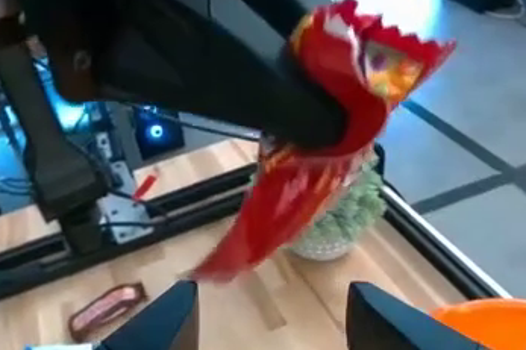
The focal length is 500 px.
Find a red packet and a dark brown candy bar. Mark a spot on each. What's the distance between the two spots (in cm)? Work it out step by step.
Red packet: pixel (370, 62), depth ≈ 10.2 cm
Dark brown candy bar: pixel (114, 303), depth ≈ 57.4 cm
Gap across the image ≈ 21.2 cm
Depth gap = 57.4 - 10.2 = 47.2 cm
Straight-line distance = sqrt(gap across the image^2 + depth gap^2) = sqrt(21.2^2 + 47.2^2) = 51.7 cm
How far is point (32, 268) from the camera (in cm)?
64.5
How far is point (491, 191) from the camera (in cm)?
192.5
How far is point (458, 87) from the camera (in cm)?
258.9
